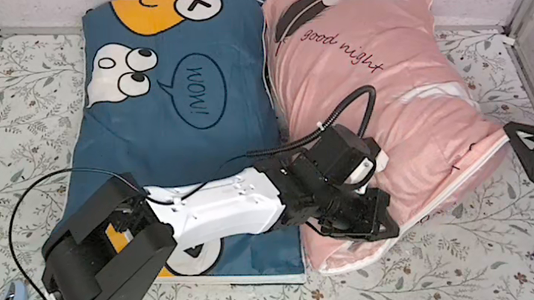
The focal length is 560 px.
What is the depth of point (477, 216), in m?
0.959
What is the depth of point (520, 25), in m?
1.248
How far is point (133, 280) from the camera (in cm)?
49.4
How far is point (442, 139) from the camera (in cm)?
79.8
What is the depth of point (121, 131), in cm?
98.3
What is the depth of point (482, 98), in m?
1.123
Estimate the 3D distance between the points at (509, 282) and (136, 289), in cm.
66.7
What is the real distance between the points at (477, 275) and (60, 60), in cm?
89.3
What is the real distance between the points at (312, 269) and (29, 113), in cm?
61.9
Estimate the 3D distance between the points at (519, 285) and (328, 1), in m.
0.597
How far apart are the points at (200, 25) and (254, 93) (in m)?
0.202
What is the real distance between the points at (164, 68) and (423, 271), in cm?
57.9
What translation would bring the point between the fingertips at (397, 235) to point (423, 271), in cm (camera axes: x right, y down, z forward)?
6.4, 7.8, 7.3
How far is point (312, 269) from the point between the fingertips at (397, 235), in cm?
14.9
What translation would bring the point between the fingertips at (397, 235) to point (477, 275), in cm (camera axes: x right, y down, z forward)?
15.0, 8.3, 6.9
